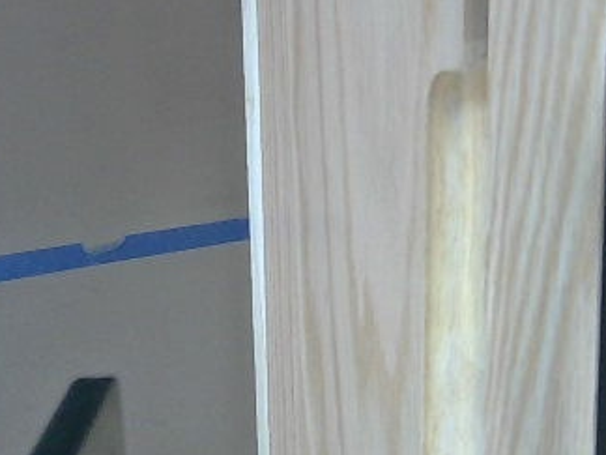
closer to viewer point <223, 386> vs point <554, 345>: point <554, 345>
far object point <590, 377> vs point <431, 206>: point <431, 206>
viewer distance to point <315, 347> (centimeters): 31
point <472, 23> range from camera (centimeters): 20
range to point <498, 133> (centimeters): 20
